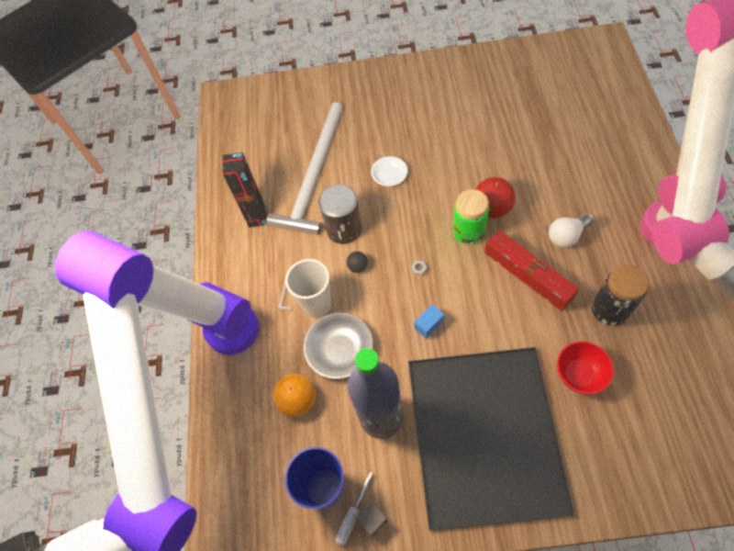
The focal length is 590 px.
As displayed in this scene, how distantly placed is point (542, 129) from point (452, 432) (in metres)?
0.691

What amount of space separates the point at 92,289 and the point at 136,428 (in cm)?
17.7

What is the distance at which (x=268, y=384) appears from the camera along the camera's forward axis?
3.550 ft

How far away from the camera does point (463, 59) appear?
1411 millimetres

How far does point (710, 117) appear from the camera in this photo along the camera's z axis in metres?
0.856

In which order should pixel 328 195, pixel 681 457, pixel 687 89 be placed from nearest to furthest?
pixel 681 457 → pixel 328 195 → pixel 687 89

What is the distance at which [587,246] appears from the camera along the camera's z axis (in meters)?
1.155

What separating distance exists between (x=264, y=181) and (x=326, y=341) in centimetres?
40.5

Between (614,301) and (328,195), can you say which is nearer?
(614,301)

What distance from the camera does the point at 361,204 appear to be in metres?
1.246

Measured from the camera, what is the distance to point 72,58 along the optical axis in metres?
2.000

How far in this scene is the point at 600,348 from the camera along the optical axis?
3.350ft

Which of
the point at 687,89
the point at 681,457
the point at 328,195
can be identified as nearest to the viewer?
the point at 681,457

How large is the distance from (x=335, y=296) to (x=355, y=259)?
82 millimetres

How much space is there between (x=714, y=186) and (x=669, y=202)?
17.7cm

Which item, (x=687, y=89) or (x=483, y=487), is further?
(x=687, y=89)

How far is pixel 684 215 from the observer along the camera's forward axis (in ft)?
2.936

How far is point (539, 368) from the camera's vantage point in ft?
3.434

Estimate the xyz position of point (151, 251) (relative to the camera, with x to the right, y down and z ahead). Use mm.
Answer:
(-784, -89, 2168)

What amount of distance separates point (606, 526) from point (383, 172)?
2.561ft

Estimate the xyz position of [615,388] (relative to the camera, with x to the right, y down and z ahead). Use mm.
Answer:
(428, 195, 1025)

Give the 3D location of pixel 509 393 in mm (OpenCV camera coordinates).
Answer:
(248, 205, 1034)
